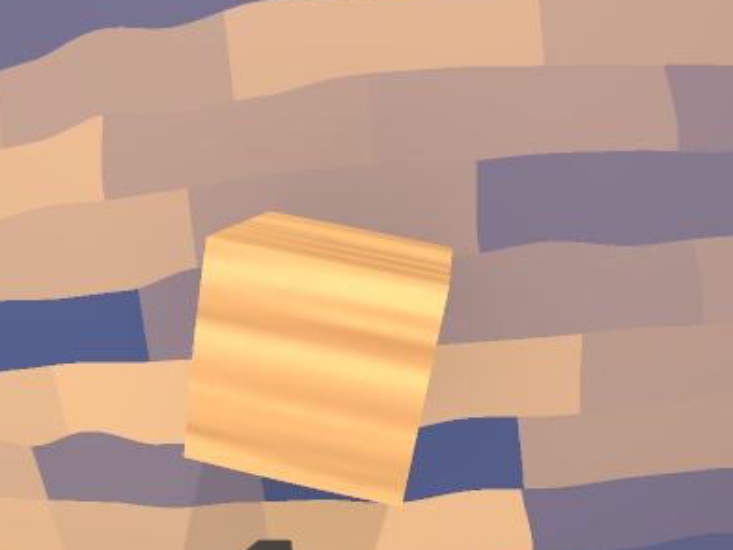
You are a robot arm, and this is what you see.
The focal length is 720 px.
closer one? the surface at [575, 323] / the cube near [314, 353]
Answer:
the cube near [314, 353]
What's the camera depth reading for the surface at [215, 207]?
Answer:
around 142mm
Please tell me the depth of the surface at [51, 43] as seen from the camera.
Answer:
around 140mm
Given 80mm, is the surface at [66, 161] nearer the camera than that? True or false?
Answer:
false
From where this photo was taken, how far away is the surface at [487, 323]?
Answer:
around 139mm
